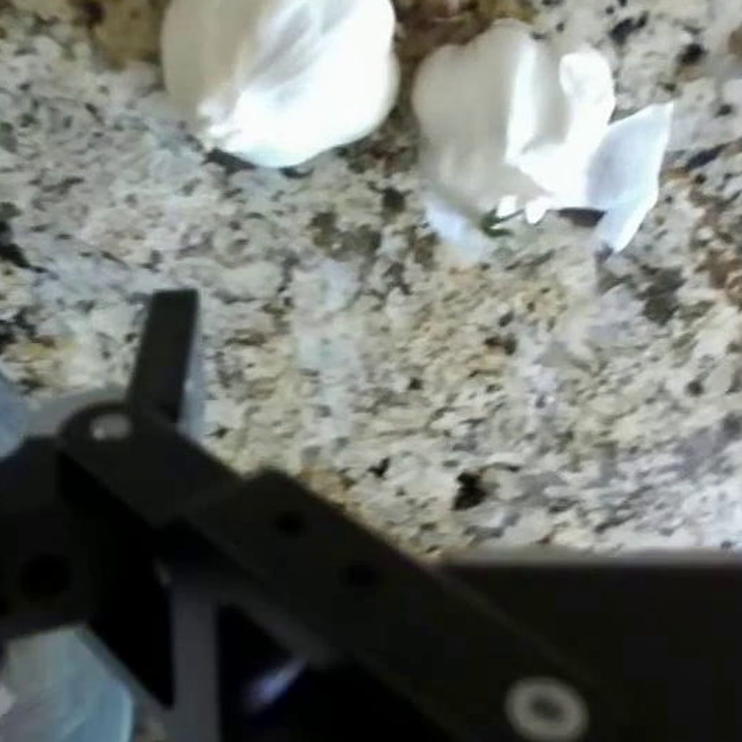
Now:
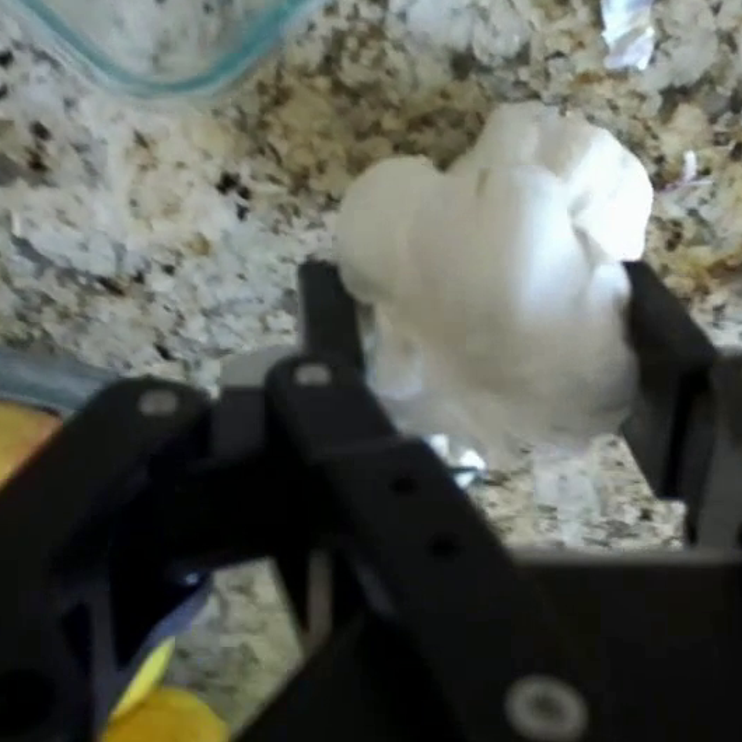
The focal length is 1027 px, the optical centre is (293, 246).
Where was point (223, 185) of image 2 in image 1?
out of view
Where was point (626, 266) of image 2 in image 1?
moved
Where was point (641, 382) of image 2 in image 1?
on the gripper
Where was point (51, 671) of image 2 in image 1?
on the gripper
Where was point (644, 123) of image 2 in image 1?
out of view
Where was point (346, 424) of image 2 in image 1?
on the gripper
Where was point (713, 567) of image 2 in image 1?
on the gripper
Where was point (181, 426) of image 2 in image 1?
on the gripper
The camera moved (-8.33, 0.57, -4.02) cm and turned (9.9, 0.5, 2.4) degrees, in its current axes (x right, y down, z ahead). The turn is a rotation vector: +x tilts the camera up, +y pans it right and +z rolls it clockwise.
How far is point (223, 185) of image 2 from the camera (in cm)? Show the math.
Same point in image 1: out of view, so can't triangulate
Depth by eye ≈ 32.1 cm
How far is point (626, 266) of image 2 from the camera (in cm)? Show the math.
Same point in image 1: it moved, so can't triangulate
Depth by eye ≈ 16.1 cm
